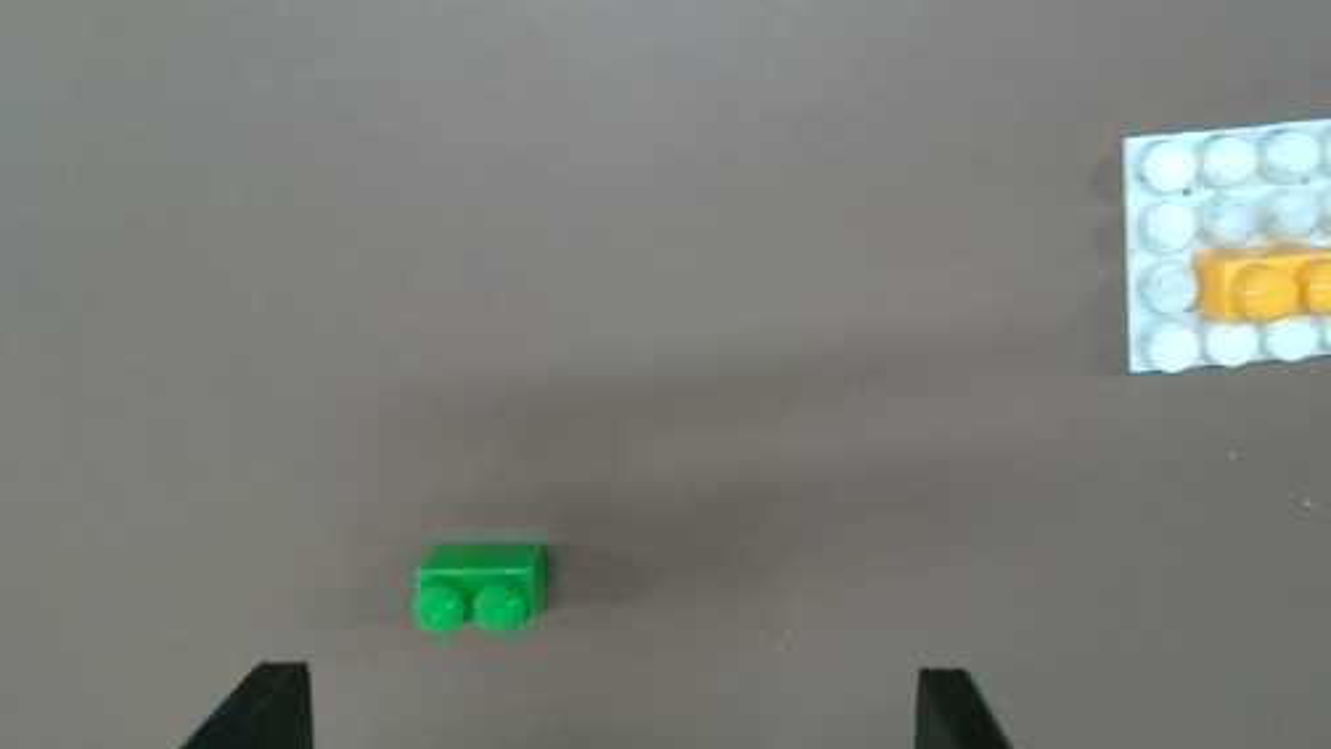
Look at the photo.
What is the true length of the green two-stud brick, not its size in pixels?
67 mm

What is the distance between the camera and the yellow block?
517 mm

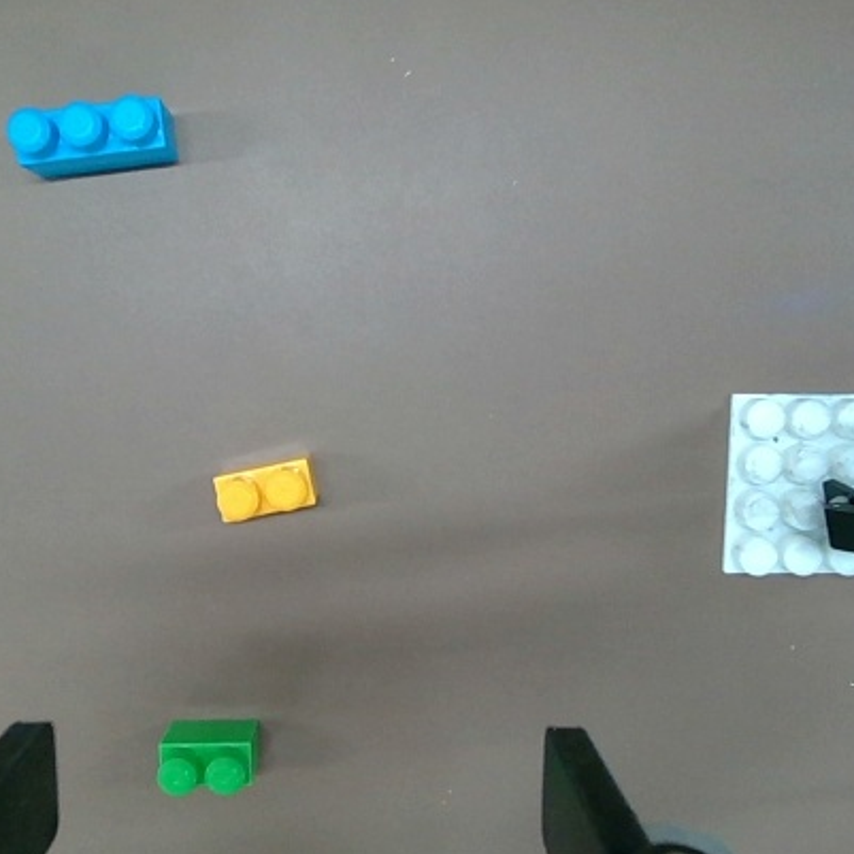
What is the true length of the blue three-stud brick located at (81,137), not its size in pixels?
99 mm

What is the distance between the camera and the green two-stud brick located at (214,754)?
563 mm

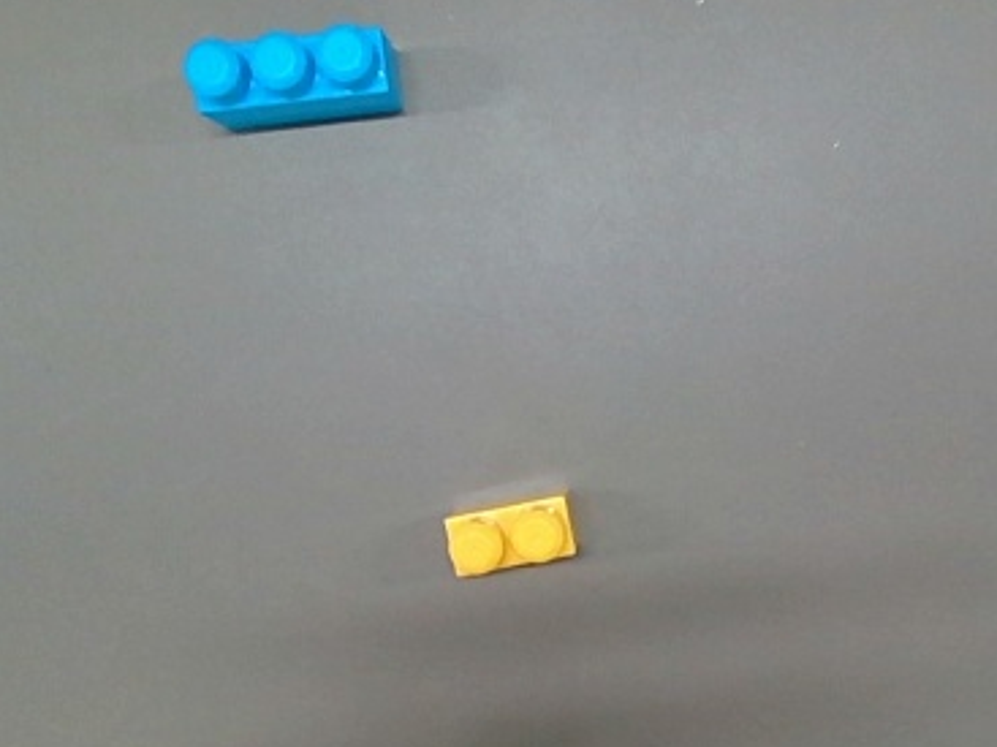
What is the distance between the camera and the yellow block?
534 mm

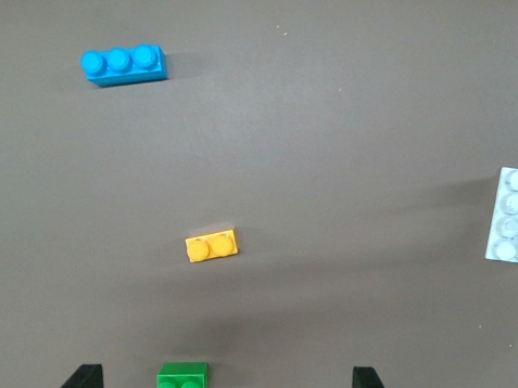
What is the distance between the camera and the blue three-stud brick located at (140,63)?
507 mm

